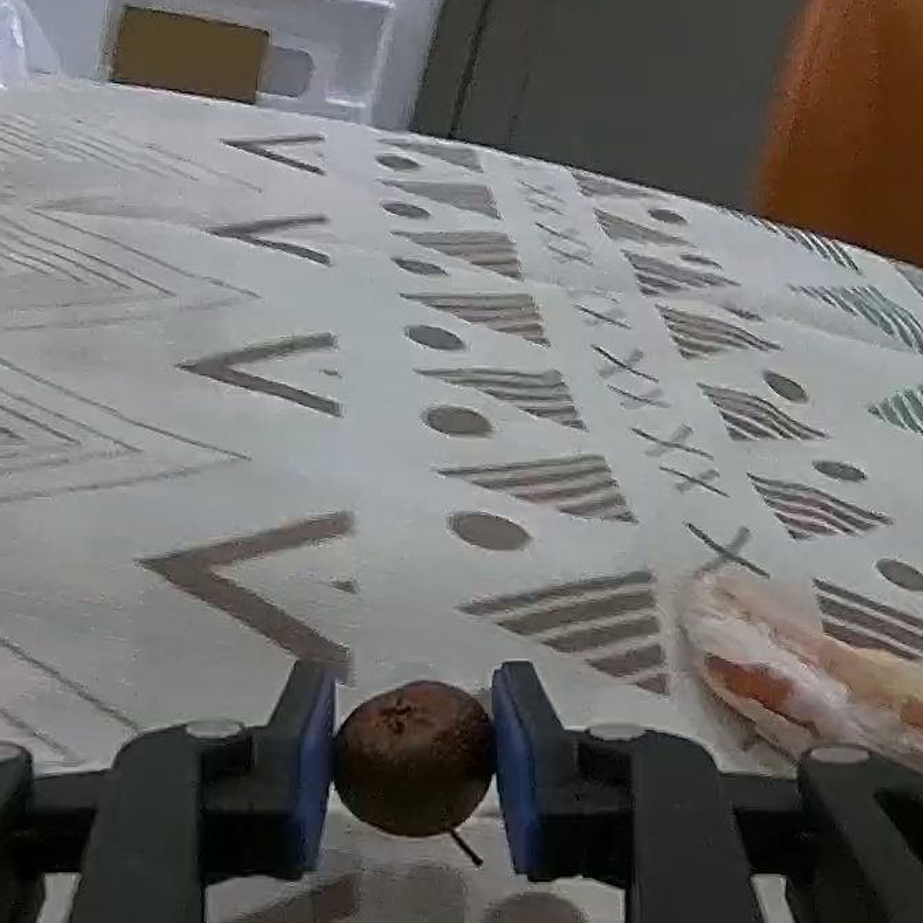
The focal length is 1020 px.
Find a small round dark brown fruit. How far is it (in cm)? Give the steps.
Position in the image: (416, 751)
Endpoints: (413, 682), (413, 836)
Size in the image = 836 - 682 = 154 px
Actual size ≈ 2.0 cm
Distance = focal length × actual size / size in the image = 1020 × 2.0 / 154 = 13.2 cm
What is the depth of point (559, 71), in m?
1.590
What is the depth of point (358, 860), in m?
0.165
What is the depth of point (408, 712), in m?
0.128
